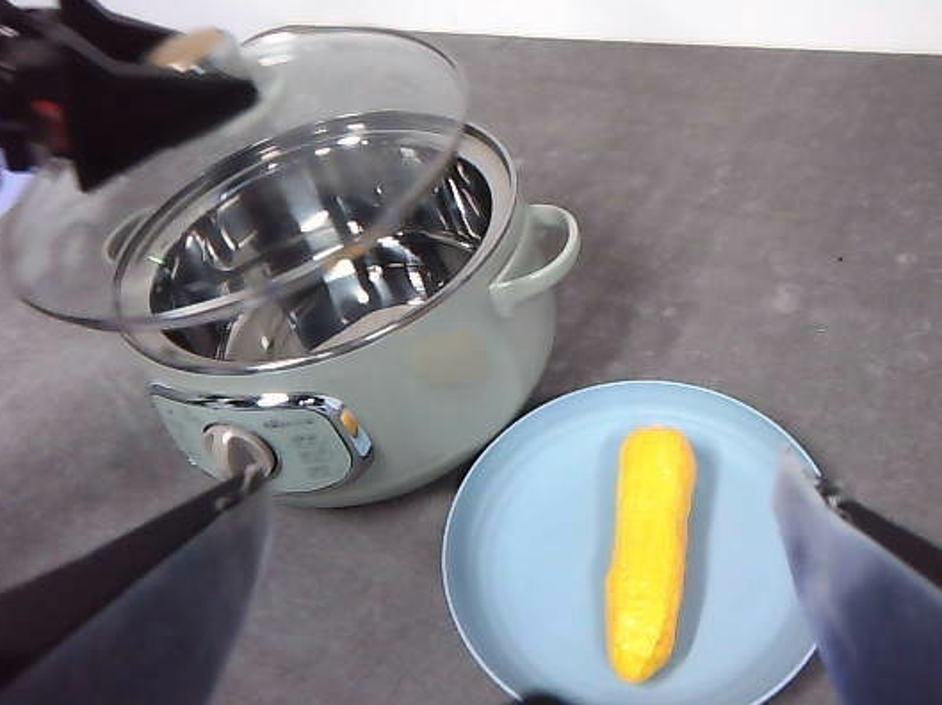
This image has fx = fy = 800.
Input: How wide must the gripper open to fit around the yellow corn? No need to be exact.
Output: 35 mm, roughly.
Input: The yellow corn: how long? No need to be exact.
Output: 126 mm end to end.
